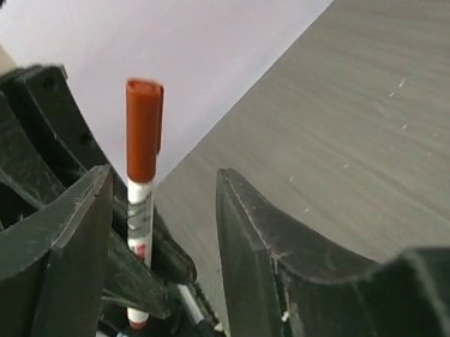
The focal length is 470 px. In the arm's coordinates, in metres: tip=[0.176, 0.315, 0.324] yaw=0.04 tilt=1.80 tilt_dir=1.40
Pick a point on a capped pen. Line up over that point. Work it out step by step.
Capped pen: at (142, 133)
Spot straight below the gripper: below the picture
Gap right in the picture ≈ -0.002 m
Gap up in the picture ≈ 0.017 m
Picture right, in the arm's axes = (cos(yaw), sin(yaw)) = (cos(0.04), sin(0.04)) = (0.999, 0.040)
Picture up, in the arm's axes = (-sin(yaw), cos(yaw)) = (-0.040, 0.999)
Move = gap right × picture right + gap up × picture up = -0.002 × (0.999, 0.040) + 0.017 × (-0.040, 0.999) = (-0.003, 0.017) m
Target = tip + move = (0.176, 0.315) + (-0.003, 0.017) = (0.173, 0.332) m
Distance to move = √((-0.003)² + 0.017²) = 0.017 m
Lined up before the move (within 0.02 m)? 0.017 < 0.02, so yes
